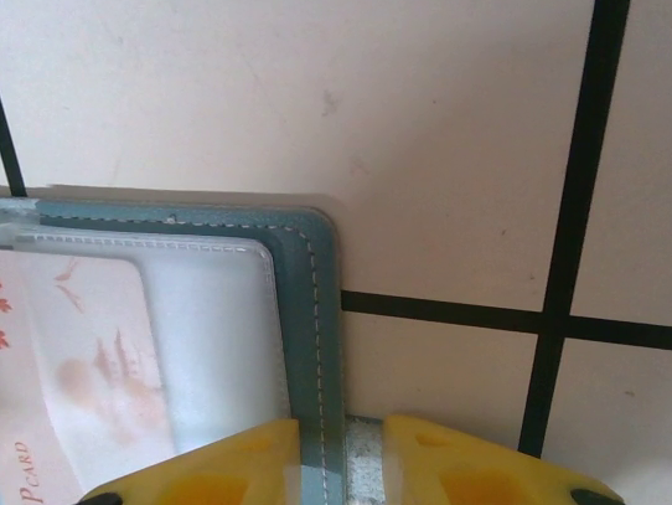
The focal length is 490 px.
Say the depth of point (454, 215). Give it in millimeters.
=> about 74 mm
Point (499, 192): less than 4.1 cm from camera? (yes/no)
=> no
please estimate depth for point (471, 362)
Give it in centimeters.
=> about 8.2 cm
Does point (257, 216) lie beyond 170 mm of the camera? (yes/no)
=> no
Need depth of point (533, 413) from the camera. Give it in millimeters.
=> about 83 mm
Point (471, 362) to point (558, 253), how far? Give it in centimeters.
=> about 2.3 cm
